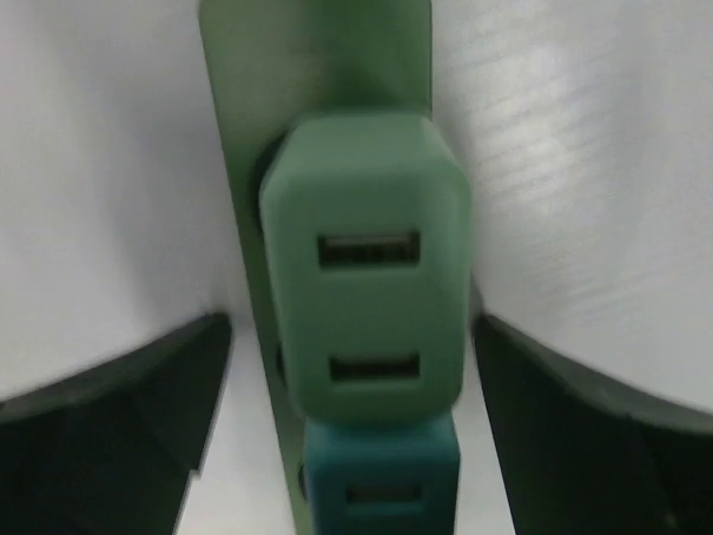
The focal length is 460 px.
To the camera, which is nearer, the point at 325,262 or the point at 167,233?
the point at 325,262

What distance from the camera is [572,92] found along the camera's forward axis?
0.121 metres

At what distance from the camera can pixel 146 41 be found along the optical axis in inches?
4.70

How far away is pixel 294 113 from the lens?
3.75 inches

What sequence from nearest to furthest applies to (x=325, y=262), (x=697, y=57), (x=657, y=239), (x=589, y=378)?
(x=325, y=262) → (x=589, y=378) → (x=697, y=57) → (x=657, y=239)

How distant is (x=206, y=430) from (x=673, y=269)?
0.150m

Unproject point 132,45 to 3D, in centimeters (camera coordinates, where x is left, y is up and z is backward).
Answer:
(5.8, 5.8, -12.0)

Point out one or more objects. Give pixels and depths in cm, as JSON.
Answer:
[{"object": "green power strip", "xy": [318, 52], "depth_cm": 9.0}, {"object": "teal plug", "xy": [377, 488], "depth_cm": 7.7}, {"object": "green plug", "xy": [365, 264], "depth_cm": 6.0}]

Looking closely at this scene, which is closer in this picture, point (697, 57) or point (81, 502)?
point (81, 502)

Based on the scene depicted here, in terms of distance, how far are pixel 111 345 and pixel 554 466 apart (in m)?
0.146

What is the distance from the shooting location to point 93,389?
8.3 centimetres

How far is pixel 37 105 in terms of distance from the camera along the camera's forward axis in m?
0.127

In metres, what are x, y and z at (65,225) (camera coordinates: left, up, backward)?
(0.090, 0.013, -0.143)

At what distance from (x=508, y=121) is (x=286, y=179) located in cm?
8.9

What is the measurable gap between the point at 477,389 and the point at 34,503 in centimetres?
13.4

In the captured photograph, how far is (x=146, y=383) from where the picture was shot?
94 mm

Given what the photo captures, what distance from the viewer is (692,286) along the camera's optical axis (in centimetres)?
14.5

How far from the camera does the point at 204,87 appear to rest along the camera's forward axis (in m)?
0.124
